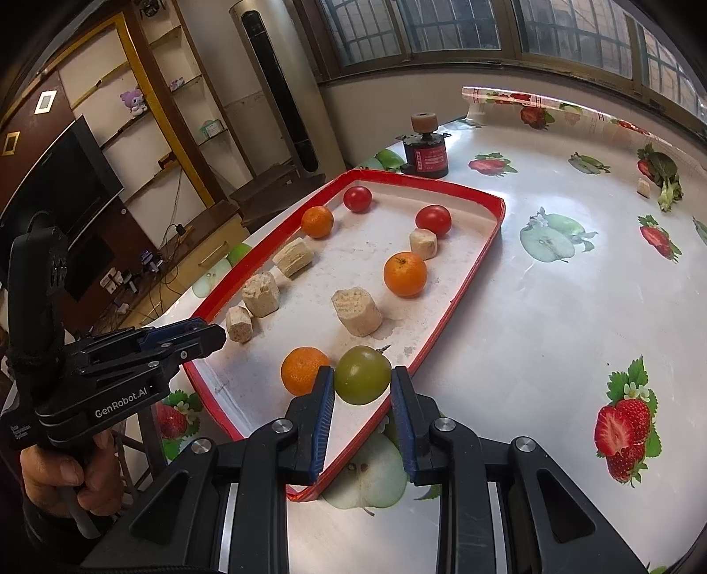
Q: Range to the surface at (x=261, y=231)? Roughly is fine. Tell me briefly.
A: 31 centimetres or so.
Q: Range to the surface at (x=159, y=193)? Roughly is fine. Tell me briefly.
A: 141 centimetres or so.
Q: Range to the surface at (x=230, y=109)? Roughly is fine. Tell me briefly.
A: 146 centimetres or so.
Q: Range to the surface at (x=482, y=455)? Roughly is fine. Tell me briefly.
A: 6 centimetres or so.
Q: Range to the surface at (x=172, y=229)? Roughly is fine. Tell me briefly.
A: 162 centimetres or so.
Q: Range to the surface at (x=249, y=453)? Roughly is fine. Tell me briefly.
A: 6 centimetres or so.
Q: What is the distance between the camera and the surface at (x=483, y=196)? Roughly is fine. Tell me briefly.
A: Approximately 24 centimetres.
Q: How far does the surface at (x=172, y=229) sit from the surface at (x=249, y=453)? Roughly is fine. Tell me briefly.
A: Just about 215 centimetres.
